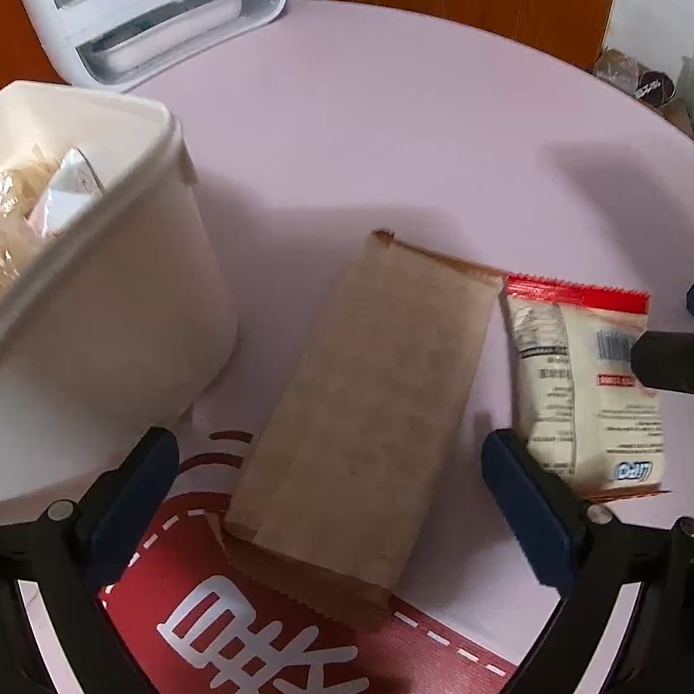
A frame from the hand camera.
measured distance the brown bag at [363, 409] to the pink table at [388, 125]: 16.8 centimetres
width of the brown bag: 5.3 centimetres
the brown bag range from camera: 11.0 centimetres
